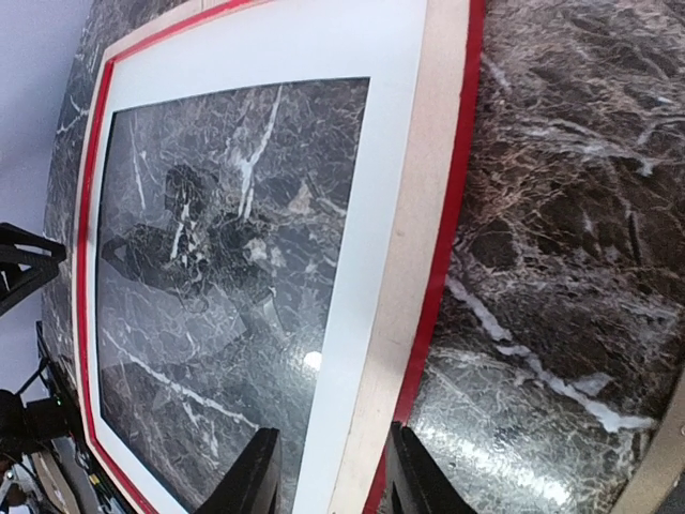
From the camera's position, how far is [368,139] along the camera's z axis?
139 millimetres

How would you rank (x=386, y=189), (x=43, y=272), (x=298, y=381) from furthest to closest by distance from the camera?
1. (x=43, y=272)
2. (x=298, y=381)
3. (x=386, y=189)

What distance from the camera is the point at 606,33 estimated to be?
87mm

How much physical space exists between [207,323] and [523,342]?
166mm

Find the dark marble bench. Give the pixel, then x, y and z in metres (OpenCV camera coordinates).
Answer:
(567,214), at (0.076, -0.014, 0.102)

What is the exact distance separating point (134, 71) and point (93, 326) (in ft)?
0.80

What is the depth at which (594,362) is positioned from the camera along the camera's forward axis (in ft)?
0.32

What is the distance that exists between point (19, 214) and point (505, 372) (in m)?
0.66

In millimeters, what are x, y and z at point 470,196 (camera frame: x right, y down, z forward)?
(48, -21, 120)

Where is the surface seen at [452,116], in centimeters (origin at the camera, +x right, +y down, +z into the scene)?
(3.7, -4.3, 10.3)

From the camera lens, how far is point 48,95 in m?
0.42

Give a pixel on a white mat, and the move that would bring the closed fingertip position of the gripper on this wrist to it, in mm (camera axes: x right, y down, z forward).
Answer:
(269, 48), offset (-34, -162, 76)

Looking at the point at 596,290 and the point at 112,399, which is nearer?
the point at 596,290

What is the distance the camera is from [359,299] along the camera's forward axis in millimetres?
146

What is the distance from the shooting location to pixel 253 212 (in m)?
0.18

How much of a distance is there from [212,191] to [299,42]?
93mm

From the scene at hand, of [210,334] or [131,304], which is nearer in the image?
[210,334]

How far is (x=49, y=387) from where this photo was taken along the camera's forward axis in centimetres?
43.9

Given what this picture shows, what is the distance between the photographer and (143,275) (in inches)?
9.63
